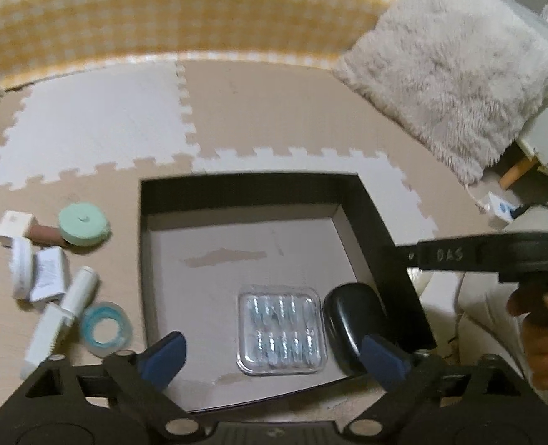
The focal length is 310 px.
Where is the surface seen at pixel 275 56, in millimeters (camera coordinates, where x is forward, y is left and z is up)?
(575, -2, 343)

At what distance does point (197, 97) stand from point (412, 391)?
0.471 m

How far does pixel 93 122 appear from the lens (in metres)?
0.366

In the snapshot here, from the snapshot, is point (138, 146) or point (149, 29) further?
point (149, 29)

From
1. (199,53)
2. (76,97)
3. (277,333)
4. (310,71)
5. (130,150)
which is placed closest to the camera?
(277,333)

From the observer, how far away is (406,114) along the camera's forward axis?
1.667ft

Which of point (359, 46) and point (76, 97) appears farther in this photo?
point (359, 46)

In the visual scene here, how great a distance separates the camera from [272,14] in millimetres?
477

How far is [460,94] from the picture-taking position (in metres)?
0.431

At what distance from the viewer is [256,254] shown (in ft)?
0.951

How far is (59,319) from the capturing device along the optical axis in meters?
0.171

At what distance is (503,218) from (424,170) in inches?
6.62

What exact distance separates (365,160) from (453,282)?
20.9 cm

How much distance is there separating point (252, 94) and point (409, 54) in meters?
0.294

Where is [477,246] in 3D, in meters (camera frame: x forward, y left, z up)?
(0.131, -0.101, -0.009)

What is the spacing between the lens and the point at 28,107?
0.369 meters

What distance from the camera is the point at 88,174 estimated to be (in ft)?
1.015

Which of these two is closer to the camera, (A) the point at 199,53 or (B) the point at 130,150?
(B) the point at 130,150

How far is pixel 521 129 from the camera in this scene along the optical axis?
1.519 feet

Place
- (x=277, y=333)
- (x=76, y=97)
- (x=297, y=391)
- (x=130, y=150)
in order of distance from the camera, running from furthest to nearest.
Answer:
(x=76, y=97)
(x=130, y=150)
(x=277, y=333)
(x=297, y=391)

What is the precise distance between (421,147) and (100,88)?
0.563 m

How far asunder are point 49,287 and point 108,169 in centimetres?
16.4

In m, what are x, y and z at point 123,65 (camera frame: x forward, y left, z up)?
(0.480, 0.277, 0.304)
